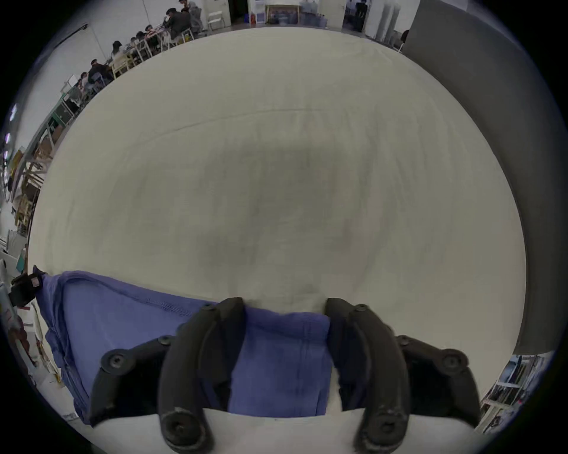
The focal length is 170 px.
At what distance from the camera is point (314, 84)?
1.255 ft

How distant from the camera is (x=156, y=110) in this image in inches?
16.87
